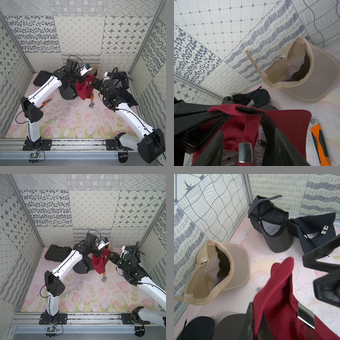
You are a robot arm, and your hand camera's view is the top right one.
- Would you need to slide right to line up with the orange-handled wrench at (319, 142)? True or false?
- true
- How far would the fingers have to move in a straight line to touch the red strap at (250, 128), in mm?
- 34 mm
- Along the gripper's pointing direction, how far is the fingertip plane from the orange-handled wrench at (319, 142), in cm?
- 10.4 cm
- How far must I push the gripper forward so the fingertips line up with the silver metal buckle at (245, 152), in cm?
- 0.7 cm
